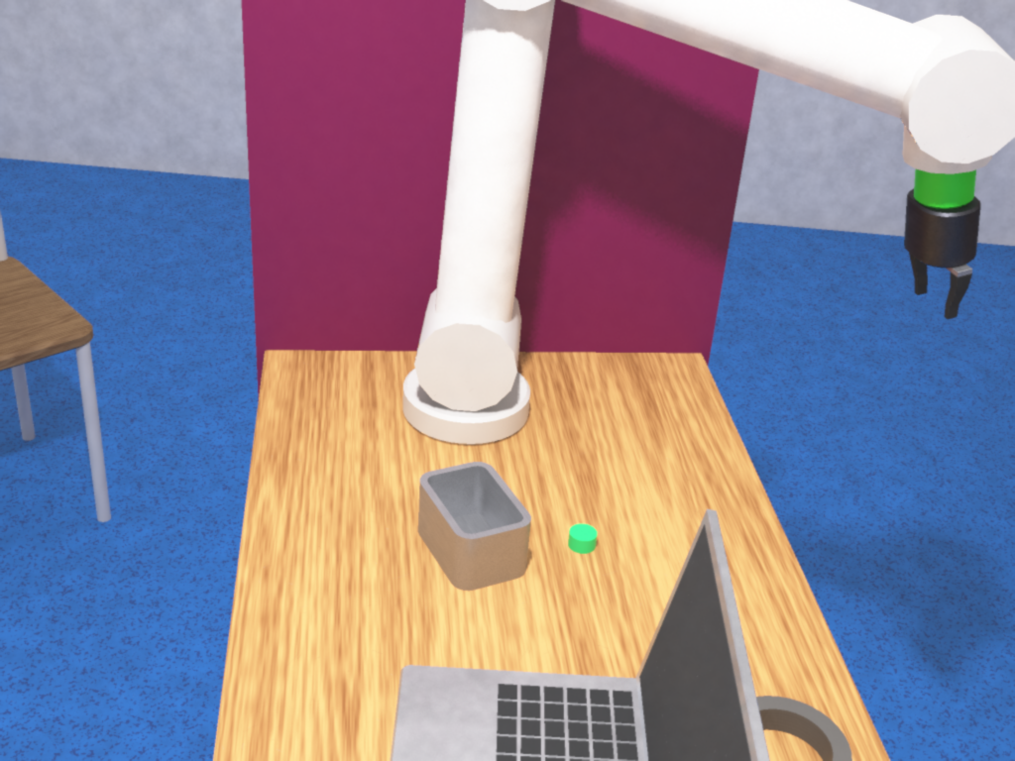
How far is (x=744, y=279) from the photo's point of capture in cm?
388.3

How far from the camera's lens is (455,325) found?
1.29m

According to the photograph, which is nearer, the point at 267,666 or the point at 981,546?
the point at 267,666

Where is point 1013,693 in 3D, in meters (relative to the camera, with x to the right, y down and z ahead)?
(0.970, 0.600, 2.404)

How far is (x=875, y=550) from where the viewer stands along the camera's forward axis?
275.7cm

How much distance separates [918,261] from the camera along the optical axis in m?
1.33

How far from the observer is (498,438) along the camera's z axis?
1362 mm

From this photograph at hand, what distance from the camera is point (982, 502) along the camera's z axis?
2941mm

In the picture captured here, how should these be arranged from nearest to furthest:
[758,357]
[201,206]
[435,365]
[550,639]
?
1. [550,639]
2. [435,365]
3. [758,357]
4. [201,206]

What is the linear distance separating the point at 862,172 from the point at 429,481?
329.8 centimetres

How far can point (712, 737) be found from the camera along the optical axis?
0.84m

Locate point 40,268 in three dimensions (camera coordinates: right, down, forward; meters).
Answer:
(-1.356, -0.326, 3.638)

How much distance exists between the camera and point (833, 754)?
98.1 centimetres

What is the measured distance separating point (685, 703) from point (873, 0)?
3422 millimetres

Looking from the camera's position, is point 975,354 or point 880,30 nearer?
point 880,30

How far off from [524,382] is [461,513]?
8.68 inches

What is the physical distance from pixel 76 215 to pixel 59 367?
0.94 meters
